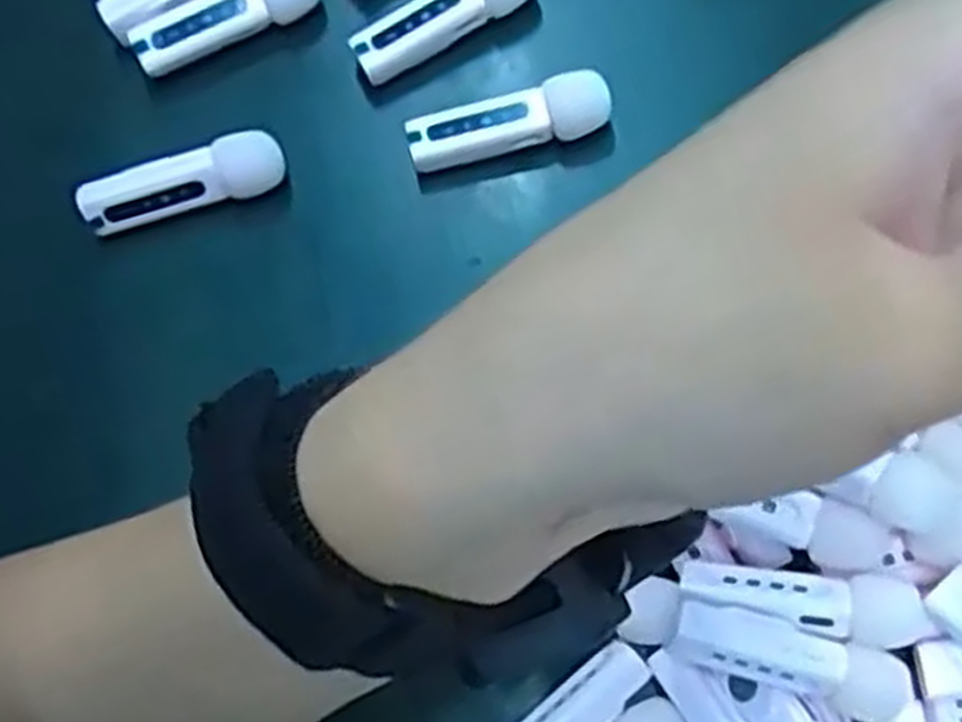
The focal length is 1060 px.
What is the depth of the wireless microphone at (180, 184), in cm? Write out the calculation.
Edges: (77, 211), (284, 155)
True size parallel to the image plane ≈ 6.9 cm
Apparent size = √((284 − 77)² + (211 − 155)²) = 214 px
Distance from the camera = focal length × true size ÷ apparent size = 1060 × 6.9 ÷ 214 = 34.2 cm
